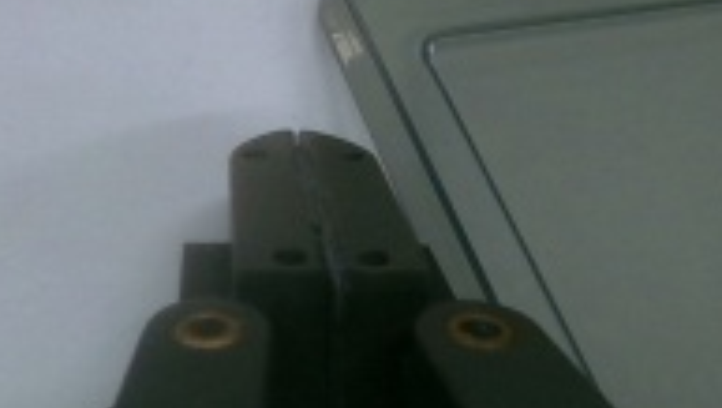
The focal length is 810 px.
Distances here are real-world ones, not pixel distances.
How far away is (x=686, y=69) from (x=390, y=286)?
8.2 cm

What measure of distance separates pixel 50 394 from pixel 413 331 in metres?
0.037

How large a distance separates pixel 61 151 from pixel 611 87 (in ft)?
0.266

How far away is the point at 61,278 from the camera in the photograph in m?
0.084

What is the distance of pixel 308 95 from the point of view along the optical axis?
0.346 feet

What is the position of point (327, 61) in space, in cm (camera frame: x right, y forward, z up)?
(-0.5, 10.9, 1.9)

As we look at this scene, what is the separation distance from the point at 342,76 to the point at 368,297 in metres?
0.041

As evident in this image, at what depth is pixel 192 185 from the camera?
0.308ft

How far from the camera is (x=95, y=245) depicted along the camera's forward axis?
0.087m

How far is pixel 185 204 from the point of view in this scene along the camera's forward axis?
92 millimetres

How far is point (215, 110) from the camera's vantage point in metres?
0.100

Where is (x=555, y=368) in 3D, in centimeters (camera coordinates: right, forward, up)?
(1.5, 6.9, -1.3)

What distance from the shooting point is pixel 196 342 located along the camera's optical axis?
0.068 m

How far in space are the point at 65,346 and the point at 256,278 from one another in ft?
0.074

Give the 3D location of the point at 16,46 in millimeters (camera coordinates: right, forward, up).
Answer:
(-42, 94, 19)

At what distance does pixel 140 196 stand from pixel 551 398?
49 mm

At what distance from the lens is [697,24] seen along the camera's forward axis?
0.475 ft

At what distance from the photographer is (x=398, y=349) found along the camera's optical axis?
0.077 metres
